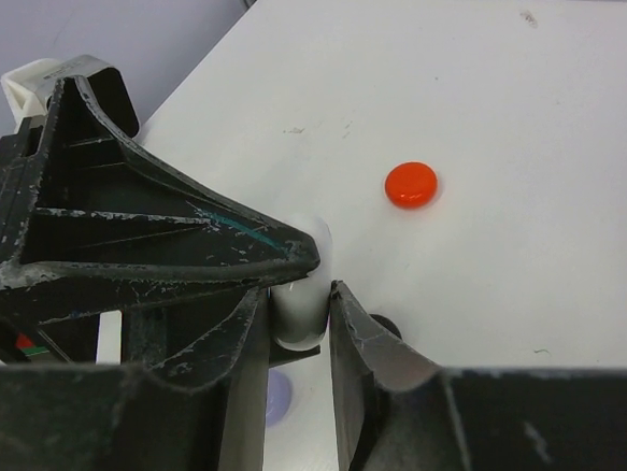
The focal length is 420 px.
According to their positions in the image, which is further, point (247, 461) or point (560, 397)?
point (247, 461)

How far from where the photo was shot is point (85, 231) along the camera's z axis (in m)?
0.117

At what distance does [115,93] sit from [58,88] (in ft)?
0.218

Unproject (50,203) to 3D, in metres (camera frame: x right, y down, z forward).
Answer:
(-0.075, -0.009, 0.118)

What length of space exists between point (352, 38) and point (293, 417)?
48.4cm

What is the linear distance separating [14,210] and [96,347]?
2.29 inches

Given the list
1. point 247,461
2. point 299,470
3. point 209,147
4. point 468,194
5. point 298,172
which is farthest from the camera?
point 209,147

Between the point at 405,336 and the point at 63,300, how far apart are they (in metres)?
0.284

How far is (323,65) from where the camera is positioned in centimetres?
56.5

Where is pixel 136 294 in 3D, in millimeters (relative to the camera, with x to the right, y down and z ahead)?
(-46, 15, 108)

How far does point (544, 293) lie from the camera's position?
0.324 metres

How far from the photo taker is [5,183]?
117 millimetres

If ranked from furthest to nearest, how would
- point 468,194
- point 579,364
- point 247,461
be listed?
1. point 468,194
2. point 579,364
3. point 247,461

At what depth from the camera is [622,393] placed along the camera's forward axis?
0.033 meters

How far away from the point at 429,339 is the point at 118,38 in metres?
0.605

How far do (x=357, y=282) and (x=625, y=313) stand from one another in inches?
7.89

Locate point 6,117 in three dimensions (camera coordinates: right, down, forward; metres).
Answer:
(-0.404, -0.155, 0.544)

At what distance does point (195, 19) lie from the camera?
2.299 ft

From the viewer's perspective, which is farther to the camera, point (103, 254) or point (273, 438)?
point (273, 438)

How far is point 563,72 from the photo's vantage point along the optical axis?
427 mm

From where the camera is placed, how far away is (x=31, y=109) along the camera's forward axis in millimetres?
173

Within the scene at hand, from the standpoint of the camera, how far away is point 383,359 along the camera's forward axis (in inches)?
3.14

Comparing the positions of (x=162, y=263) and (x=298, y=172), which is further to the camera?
(x=298, y=172)
